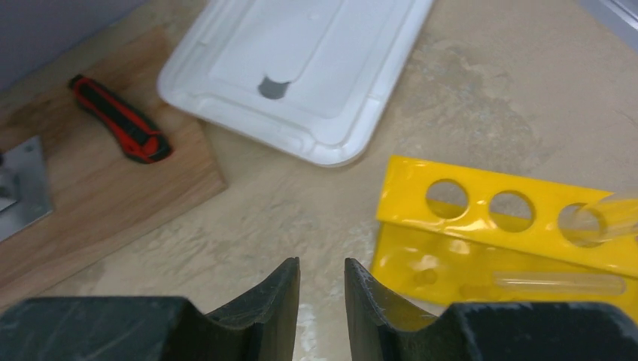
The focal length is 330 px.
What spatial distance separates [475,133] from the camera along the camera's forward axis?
0.889 feet

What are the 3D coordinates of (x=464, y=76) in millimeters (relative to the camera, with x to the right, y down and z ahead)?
(124, -96, 288)

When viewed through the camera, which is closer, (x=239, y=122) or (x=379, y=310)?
(x=379, y=310)

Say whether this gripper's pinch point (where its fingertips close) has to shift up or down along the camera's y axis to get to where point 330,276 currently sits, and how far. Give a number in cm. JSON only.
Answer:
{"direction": "down", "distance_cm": 3.8}

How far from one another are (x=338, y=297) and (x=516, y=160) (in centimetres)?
17.8

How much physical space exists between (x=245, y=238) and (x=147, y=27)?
29.2 centimetres

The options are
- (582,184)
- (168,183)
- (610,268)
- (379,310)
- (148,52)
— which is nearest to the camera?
(379,310)

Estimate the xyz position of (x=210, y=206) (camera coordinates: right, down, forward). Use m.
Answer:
(-0.106, 0.020, 0.302)

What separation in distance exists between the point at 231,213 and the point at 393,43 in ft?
0.703

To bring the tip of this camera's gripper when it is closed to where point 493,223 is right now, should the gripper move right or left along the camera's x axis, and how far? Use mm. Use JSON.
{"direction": "right", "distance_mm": 89}

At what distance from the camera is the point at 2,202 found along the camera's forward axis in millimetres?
316

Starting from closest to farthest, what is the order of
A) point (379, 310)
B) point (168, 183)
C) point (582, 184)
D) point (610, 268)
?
point (379, 310) < point (610, 268) < point (582, 184) < point (168, 183)

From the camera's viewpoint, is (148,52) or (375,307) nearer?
(375,307)

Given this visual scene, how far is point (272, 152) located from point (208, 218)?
0.085 meters

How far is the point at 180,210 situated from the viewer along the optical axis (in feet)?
0.978

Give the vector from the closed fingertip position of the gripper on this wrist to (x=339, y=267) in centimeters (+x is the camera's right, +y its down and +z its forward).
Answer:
(1.4, 3.1, 11.6)

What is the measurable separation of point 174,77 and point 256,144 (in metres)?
0.107

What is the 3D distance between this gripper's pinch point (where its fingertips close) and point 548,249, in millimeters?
115

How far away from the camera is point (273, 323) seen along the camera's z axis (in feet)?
0.237

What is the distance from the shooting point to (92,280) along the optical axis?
0.305 metres

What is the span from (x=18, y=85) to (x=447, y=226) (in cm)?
52.4

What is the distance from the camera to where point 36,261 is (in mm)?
309

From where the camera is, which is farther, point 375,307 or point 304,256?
point 304,256

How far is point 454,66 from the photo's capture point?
29.3 centimetres

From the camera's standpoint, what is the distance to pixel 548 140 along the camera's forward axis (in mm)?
258

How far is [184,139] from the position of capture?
0.313m

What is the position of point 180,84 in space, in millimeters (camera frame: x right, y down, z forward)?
(-140, -97, 314)
